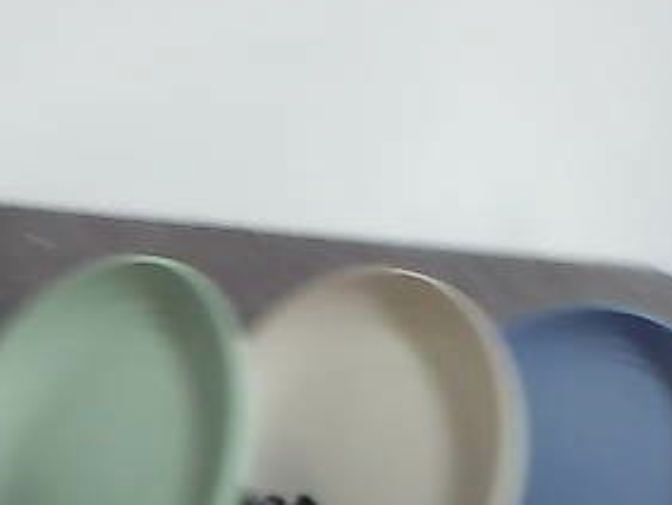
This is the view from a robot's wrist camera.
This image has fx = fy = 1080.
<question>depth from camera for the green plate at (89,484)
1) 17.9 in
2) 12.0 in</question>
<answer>1)</answer>
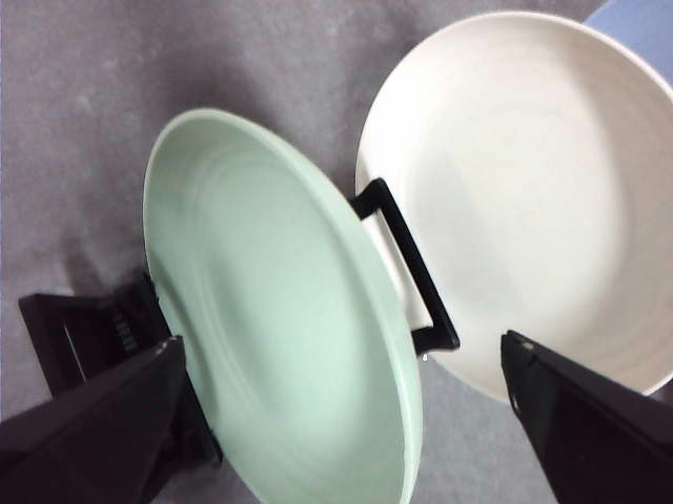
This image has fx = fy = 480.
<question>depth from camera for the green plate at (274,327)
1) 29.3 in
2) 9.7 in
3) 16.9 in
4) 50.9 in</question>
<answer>2)</answer>
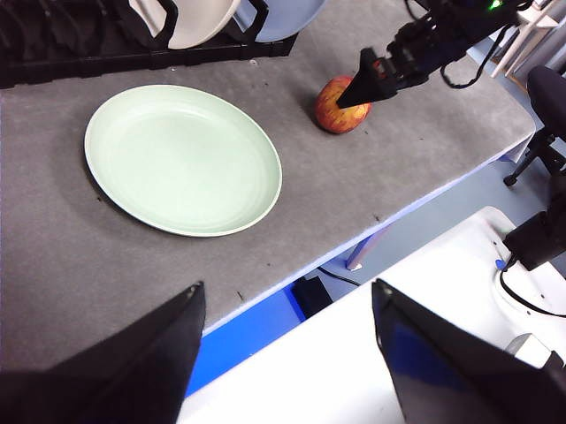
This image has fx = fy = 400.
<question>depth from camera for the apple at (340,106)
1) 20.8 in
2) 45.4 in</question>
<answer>1)</answer>
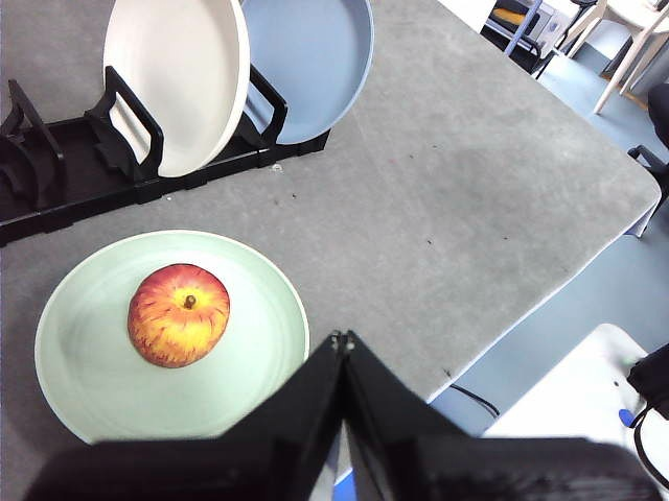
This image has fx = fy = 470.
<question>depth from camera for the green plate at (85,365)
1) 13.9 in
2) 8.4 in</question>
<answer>1)</answer>
